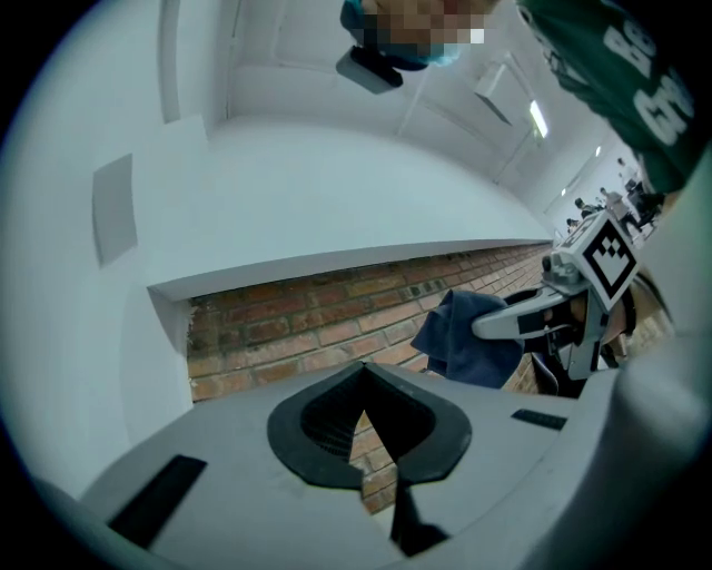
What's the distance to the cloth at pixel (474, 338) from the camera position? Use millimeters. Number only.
164
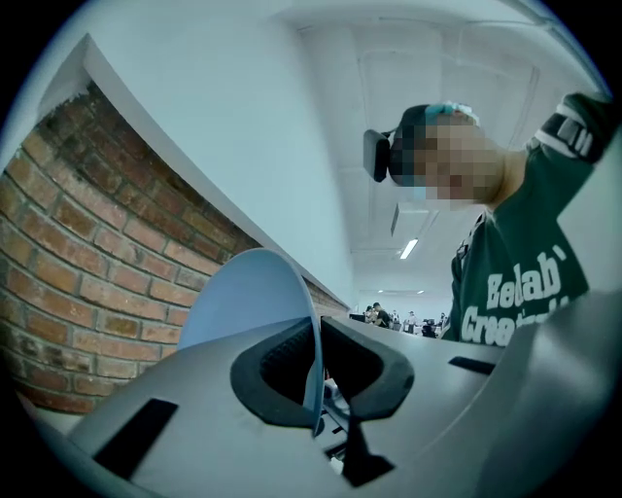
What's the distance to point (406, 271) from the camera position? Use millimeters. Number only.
4359
